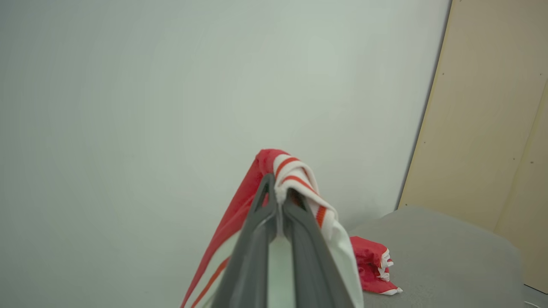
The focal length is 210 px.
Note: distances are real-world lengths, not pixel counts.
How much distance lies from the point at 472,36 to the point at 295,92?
49.51 inches

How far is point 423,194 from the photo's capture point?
4.722 feet

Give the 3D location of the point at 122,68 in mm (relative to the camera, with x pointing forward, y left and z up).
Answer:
(454, 342, 216)

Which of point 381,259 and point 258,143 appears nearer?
point 381,259

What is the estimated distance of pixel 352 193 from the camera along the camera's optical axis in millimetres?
1192

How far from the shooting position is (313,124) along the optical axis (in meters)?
0.873

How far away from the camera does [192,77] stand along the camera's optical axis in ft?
1.803

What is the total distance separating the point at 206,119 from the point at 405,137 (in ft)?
4.632

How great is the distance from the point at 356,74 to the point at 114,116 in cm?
95.5

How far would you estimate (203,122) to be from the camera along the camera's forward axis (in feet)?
1.957

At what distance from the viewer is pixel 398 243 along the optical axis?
2.414 feet

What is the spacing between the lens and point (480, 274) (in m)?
0.609

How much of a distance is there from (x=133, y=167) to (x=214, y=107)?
26.7 centimetres

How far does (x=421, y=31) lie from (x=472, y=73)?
394 millimetres

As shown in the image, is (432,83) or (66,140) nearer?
(66,140)

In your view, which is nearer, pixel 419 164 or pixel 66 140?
pixel 66 140

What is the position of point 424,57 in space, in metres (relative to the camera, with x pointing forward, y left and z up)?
(1.345, -1.003, 0.708)

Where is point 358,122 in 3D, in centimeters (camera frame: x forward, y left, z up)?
(106.3, -43.0, 21.1)

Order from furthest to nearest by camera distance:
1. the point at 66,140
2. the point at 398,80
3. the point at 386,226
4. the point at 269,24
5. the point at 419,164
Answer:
the point at 419,164 → the point at 398,80 → the point at 386,226 → the point at 269,24 → the point at 66,140

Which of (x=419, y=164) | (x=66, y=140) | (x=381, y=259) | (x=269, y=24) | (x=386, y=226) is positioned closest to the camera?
(x=66, y=140)

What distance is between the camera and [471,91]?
118.8cm

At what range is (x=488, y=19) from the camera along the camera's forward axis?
3.564 feet

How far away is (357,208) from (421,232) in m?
0.447
